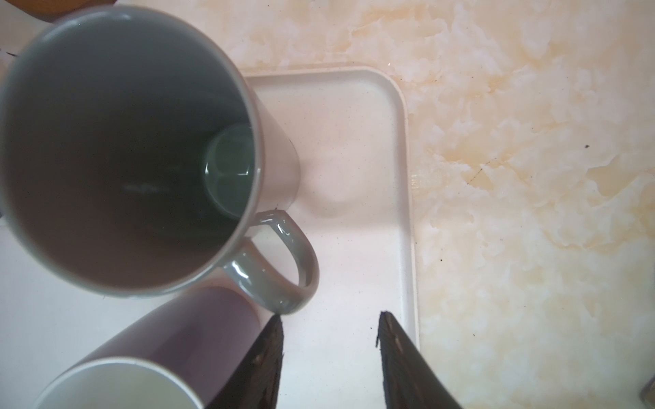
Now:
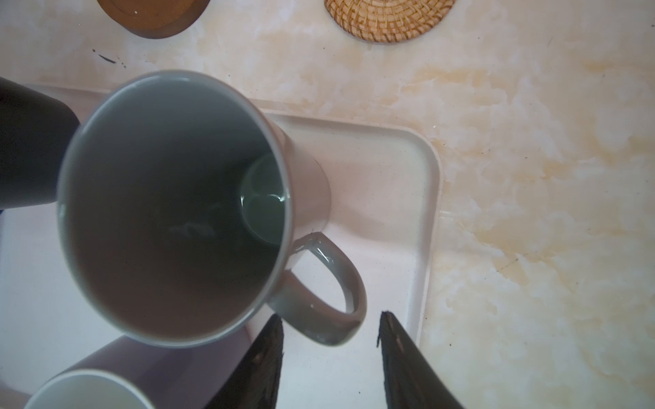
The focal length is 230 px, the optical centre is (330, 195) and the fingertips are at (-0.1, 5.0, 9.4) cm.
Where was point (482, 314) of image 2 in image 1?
[462, 225]
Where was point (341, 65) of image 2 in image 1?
[289, 19]
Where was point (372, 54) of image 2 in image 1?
[318, 3]
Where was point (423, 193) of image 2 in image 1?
[392, 128]
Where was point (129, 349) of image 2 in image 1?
[142, 331]
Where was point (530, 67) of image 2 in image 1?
out of view
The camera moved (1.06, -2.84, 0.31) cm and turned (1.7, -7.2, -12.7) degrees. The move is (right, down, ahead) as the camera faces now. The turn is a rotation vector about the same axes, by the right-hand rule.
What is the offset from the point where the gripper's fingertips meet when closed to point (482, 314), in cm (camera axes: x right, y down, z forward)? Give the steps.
Match in image 1: (462, 225)
Lens distortion: small, but non-square pixels can throw off triangulation
Depth by eye: about 17.0 cm
Right of the camera: about 11.3 cm
Down from the camera: about 8.2 cm
Offset = (right, down, depth) - fingertips = (11.3, 8.2, 17.0) - (-0.1, 5.0, 9.4) = (11.4, 3.2, 7.6) cm
Would closing now pinch that exact spot? no
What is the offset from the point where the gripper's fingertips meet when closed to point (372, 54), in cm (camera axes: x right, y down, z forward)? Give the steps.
Match in image 1: (318, 3)
Lens distortion: small, but non-square pixels can throw off triangulation
Depth by eye: about 17.8 cm
Right of the camera: about 3.3 cm
Down from the camera: about -10.3 cm
Offset = (right, down, depth) - fingertips = (3.3, -10.3, 17.8) - (-0.1, 5.0, 9.4) = (3.4, -15.3, 8.4) cm
Would closing now pinch that exact spot? no
